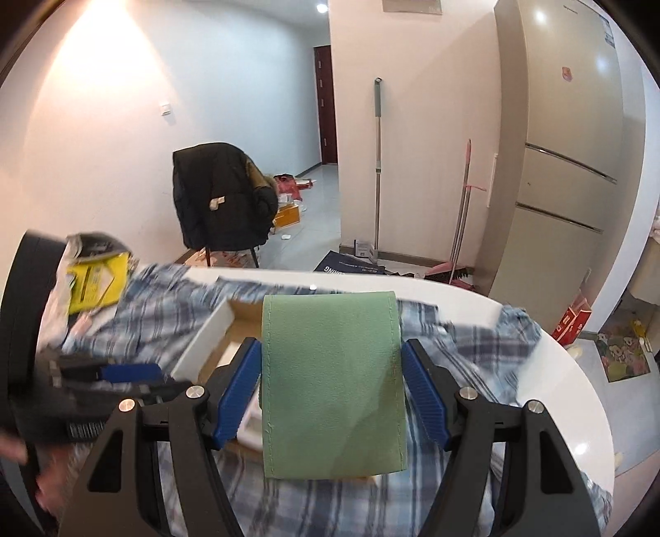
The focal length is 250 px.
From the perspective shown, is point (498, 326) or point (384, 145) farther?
point (384, 145)

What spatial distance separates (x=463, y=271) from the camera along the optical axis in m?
1.46

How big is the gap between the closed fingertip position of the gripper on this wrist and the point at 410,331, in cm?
21.5

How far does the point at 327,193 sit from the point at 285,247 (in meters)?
1.28

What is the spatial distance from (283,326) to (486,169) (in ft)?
4.87

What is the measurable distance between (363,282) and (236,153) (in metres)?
1.21

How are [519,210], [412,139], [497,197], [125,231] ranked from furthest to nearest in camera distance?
[125,231] → [412,139] → [497,197] → [519,210]

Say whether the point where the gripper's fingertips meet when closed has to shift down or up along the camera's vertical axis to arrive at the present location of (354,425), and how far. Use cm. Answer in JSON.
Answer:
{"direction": "down", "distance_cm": 3.2}

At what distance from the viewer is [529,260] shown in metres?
0.86

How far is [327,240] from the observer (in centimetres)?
204.5

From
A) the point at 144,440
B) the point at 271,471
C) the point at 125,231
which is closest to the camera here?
the point at 144,440

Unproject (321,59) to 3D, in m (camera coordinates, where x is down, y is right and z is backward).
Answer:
(-3.505, -0.124, -3.002)

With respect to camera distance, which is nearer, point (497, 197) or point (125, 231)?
point (497, 197)

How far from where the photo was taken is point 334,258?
5.728 feet

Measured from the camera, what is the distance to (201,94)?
157.5 centimetres

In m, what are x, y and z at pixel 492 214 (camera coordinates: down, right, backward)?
(-0.338, 0.898, -1.150)

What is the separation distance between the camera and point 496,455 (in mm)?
158

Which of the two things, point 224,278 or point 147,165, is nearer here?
point 224,278

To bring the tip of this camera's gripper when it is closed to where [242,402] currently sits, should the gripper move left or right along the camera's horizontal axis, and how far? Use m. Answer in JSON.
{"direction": "left", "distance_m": 0.035}

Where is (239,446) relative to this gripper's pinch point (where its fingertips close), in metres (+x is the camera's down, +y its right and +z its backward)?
(0.136, -0.091, -0.073)

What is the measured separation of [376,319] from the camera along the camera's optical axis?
12.4cm

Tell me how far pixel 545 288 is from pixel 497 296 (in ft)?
0.88

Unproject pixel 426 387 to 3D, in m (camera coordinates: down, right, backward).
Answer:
(0.041, 0.036, -0.082)

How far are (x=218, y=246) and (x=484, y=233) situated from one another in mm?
1621

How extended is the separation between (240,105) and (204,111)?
0.52 m

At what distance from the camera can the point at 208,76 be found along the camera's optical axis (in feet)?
5.07

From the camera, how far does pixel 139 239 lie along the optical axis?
147.2 cm
